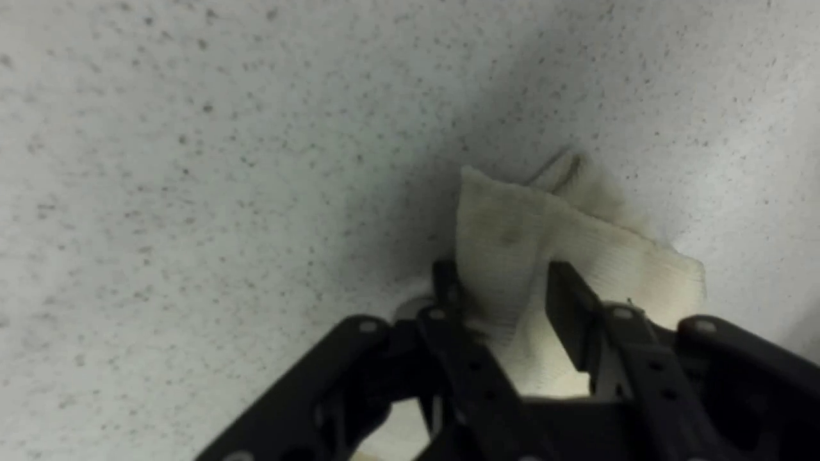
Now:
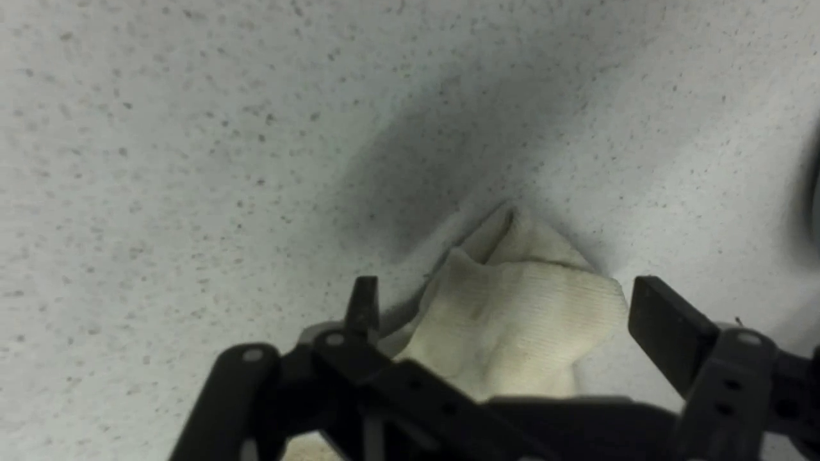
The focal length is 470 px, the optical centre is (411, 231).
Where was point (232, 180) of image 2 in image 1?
[172, 104]
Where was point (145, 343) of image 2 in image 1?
[79, 338]
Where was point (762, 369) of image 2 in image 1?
on the gripper
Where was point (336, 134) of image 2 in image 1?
[306, 40]
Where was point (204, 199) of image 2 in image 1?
[134, 131]
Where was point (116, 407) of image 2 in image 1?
[51, 426]
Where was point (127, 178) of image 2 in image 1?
[18, 98]
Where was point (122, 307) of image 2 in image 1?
[39, 288]
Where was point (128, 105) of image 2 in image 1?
out of view
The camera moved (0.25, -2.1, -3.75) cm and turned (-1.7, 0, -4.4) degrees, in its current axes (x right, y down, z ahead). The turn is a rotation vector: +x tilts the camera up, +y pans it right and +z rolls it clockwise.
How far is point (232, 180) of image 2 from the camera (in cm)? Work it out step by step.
Same point in image 1: (172, 104)
Lens distortion: small
Corrected for the turn = (172, 104) rotated by (1.7, 0, 4.4) degrees = (181, 71)
Disparity in y = 71 - 180 = -109 px
Pixels from centre = 71 - 231 = -160 px
Depth = (focal length * move down - pixels from centre * move ahead) / disparity = (470 * (-2.1) - (-160) * (-3.75)) / (-109) = (-987 - 600) / (-109) = -1587 / (-109) = 14.6 cm
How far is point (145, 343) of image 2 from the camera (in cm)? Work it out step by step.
Same point in image 1: (79, 338)
Lens distortion: small
Corrected for the turn = (79, 338) rotated by (1.7, 0, 4.4) degrees = (74, 298)
Disparity in x = 74 - 145 = -71 px
Pixels from centre = 74 - 411 = -337 px
Depth = (focal length * move right - pixels from centre * move ahead) / disparity = (470 * 0.25 - (-337) * (-3.75)) / (-71) = (117.5 - 1263.75) / (-71) = -1146.25 / (-71) = 16.1 cm
